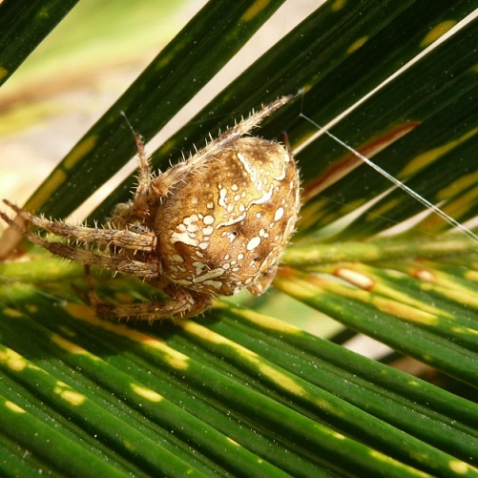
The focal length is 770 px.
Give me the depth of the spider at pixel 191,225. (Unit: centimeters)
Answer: The spider at pixel 191,225 sits about 6.5 centimeters away.
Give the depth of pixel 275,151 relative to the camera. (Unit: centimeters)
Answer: Approximately 6.3 centimeters.
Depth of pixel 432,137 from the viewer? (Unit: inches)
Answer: 2.5 inches, roughly.
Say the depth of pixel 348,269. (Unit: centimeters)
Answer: Looks like 6.8 centimeters.
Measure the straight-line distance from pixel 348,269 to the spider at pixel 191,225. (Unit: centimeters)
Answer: roughly 1.5 centimeters
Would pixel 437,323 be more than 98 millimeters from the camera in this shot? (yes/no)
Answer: no
